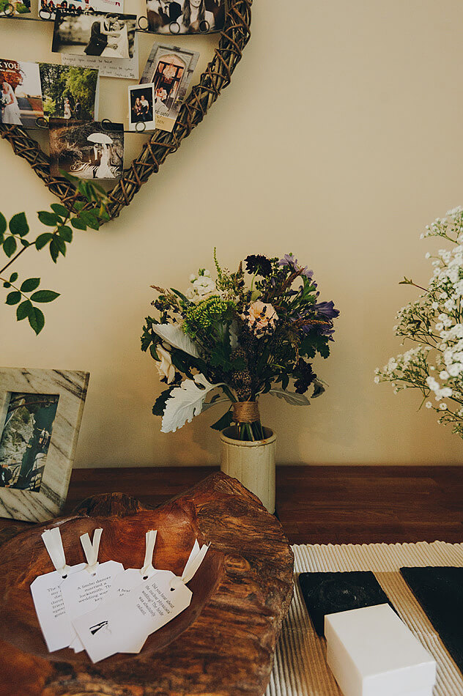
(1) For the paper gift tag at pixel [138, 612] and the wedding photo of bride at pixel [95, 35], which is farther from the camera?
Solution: The wedding photo of bride.
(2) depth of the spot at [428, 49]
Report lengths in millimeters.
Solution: 963 mm.
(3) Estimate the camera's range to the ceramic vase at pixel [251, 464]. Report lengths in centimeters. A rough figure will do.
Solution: 81 cm.
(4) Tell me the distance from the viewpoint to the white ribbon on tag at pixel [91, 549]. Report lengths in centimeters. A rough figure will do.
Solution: 64 cm.
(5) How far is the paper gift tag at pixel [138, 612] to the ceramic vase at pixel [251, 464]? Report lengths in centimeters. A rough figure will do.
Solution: 27 cm.
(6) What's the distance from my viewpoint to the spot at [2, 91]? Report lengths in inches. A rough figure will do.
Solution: 35 in.
